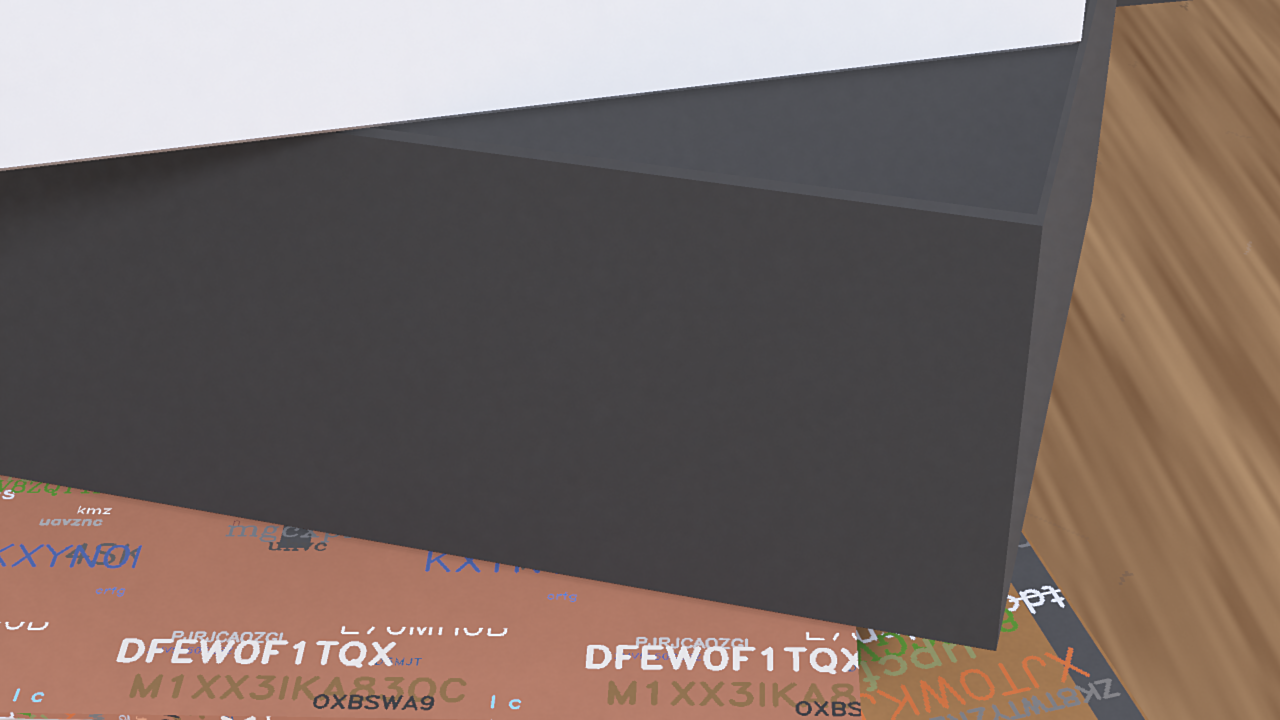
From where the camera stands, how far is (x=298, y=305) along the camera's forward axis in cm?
26.7

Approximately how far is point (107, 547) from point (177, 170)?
57 millimetres

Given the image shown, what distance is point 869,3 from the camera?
0.829 ft

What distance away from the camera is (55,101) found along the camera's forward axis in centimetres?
23.9

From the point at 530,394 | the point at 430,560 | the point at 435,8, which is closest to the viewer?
the point at 435,8

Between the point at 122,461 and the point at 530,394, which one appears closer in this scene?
the point at 530,394

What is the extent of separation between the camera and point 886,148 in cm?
24.4

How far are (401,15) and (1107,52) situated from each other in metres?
0.128

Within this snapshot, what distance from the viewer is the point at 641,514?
272 mm

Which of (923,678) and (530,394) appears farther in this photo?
(923,678)

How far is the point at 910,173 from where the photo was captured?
239mm

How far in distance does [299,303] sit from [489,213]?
3.1 cm

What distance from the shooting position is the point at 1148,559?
328 millimetres

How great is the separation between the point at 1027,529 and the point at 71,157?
16.0cm

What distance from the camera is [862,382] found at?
0.250m

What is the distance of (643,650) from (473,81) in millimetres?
74

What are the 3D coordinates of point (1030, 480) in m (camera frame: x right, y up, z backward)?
(0.052, -0.016, -0.289)

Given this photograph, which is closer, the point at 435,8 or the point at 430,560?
the point at 435,8

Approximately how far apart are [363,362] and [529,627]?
39 millimetres

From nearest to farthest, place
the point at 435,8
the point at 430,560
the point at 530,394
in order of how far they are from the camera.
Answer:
the point at 435,8 → the point at 530,394 → the point at 430,560

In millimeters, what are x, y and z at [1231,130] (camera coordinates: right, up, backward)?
(116, 45, -429)

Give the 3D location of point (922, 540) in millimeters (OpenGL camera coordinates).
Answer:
(34, -22, -262)

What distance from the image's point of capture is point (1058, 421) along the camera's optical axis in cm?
35.5
